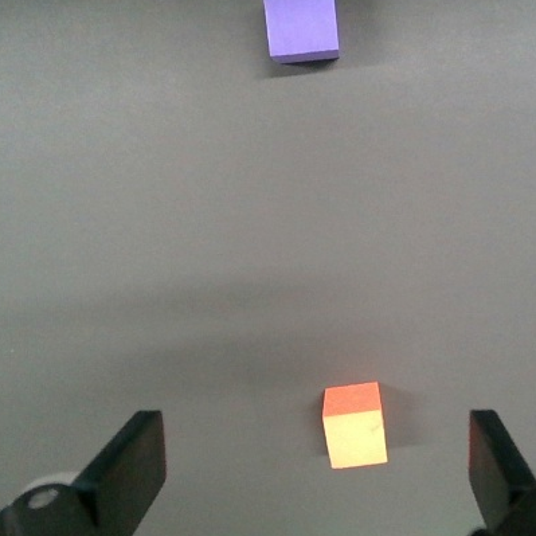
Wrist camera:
Prompt: Is the orange block located at (356, 425) narrow enough to fit between gripper fingers that open to 10 centimetres? Write 1 for yes and 0 for no.
Response: 1

Prompt: what sideways direction should the orange block located at (356, 425) move in to be centred in the image horizontally?
Response: Left

Prompt: The purple block located at (301, 19) is the goal: which vertical direction on screen gets the orange block located at (356, 425) there?
Response: Up

